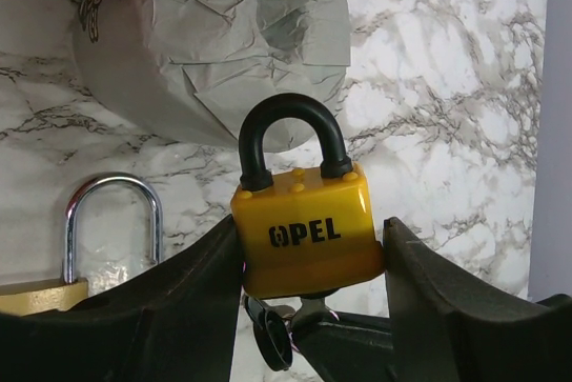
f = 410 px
(1) On a mirror-reversed display of this view, which side of the silver shackle would the padlock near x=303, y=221 show up on, left or right?
Solution: left
(2) If a hook dragged the silver shackle horizontally until it reached the nearer side edge of the picture, would it move left or right?
Solution: left
